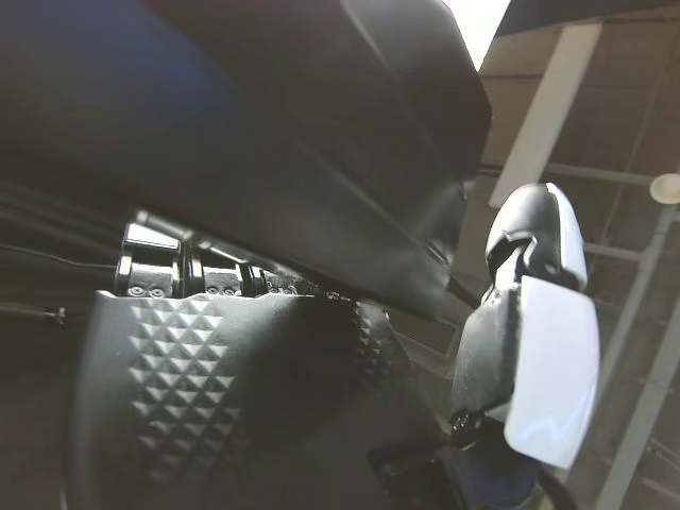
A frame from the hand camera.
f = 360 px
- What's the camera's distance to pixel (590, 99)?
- 182.9 cm from the camera.
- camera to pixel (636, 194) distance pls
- 169.7 cm or so.
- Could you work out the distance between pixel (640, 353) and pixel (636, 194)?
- Around 76.9 cm.
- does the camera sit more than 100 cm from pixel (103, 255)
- No.
